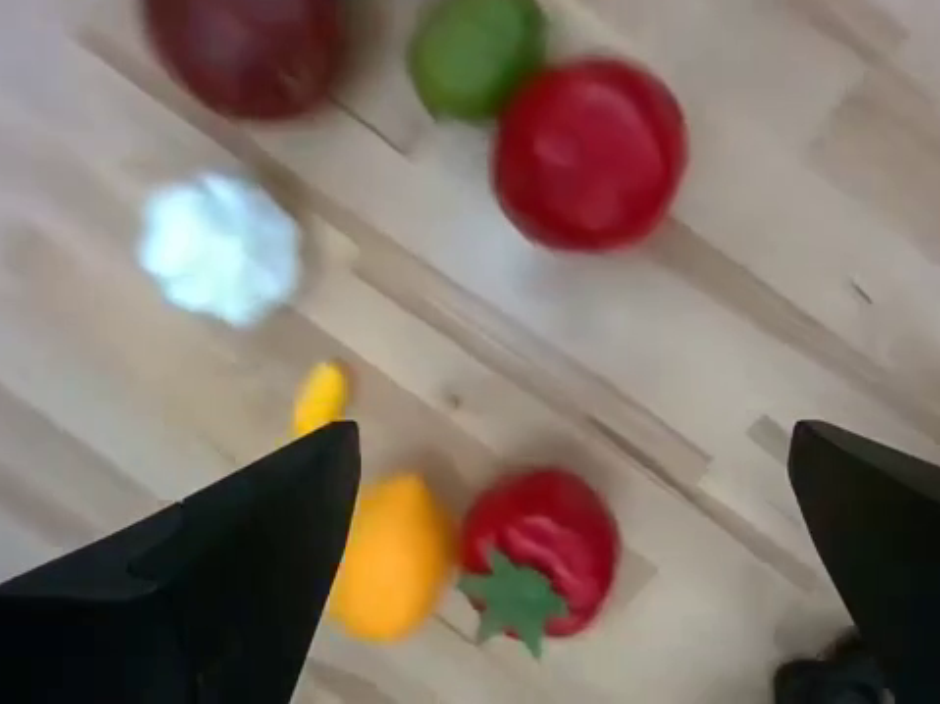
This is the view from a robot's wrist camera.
Getting the TCP in line with the green round fruit takes 2.8 cm left and 7.5 cm up.
The green round fruit sits 21.2 cm from the camera.
The approach depth from the fingertips to the small red tomato at pixel (587, 165) is about 11.4 cm.
